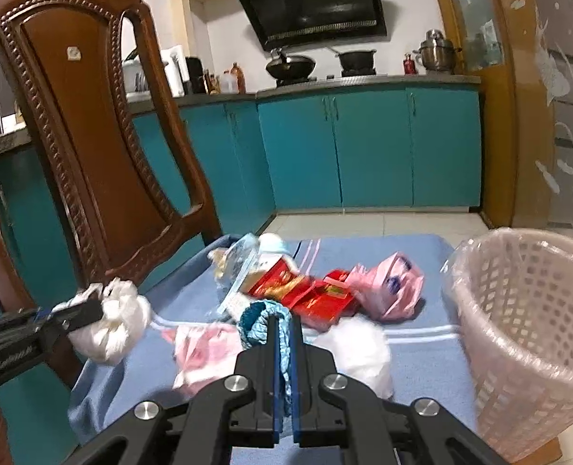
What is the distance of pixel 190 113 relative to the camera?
1053 mm

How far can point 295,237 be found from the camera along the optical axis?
1.564 metres

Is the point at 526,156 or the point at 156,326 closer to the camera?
the point at 156,326

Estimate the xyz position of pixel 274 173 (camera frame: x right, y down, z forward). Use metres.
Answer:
(-0.075, -0.359, 1.767)

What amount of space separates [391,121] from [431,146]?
25.9 cm

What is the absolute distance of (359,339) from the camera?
0.198 meters

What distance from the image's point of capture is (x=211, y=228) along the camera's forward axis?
532mm

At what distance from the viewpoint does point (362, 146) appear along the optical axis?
1.536 meters

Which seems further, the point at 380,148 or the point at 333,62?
the point at 333,62

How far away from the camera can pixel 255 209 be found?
1.603 meters

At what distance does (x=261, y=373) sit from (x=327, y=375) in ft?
0.069

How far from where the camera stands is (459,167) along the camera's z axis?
1.402 meters

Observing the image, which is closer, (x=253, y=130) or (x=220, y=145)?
(x=220, y=145)

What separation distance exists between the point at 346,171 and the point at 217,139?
29.67 inches

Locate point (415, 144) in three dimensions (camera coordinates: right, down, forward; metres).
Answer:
(0.695, -0.483, 1.438)

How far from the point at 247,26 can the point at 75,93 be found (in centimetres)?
205.1

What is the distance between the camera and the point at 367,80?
53.75 inches

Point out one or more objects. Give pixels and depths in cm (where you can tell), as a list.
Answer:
- crumpled blue wad [256, 321]: 12.9 cm
- lined white basket [548, 323]
- white wad [118, 328]: 19.3 cm
